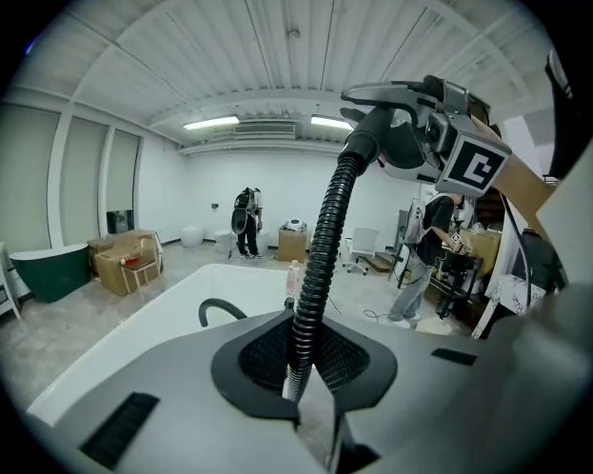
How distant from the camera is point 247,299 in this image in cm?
105.7

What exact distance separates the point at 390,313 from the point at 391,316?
0.044 metres

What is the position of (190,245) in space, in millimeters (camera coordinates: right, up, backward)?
(-2692, -197, -3209)

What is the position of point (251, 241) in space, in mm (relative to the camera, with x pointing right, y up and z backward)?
(-885, -84, -2784)

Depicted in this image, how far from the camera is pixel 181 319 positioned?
68.3 cm

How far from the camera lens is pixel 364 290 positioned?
202.4cm

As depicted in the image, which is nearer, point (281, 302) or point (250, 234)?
point (281, 302)

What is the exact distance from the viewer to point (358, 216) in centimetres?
359.4

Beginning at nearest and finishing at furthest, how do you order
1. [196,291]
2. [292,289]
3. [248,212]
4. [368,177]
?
1. [292,289]
2. [196,291]
3. [248,212]
4. [368,177]

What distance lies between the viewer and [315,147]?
2930 millimetres

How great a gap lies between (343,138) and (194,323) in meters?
4.214

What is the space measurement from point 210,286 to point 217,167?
3.630m

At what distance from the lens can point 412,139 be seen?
11.5cm

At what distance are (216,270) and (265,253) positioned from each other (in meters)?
2.272

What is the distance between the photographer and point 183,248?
304.2cm

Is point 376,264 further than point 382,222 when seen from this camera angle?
No

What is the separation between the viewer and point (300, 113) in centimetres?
229.3

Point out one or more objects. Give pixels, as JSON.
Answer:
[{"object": "black hose", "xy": [323, 250]}]
